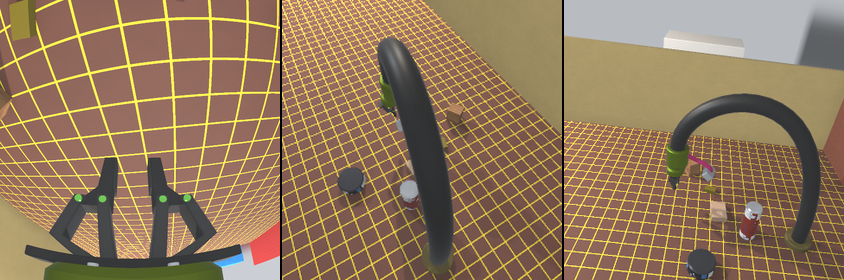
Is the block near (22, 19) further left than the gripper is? Yep.
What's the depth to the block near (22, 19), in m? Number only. 0.115
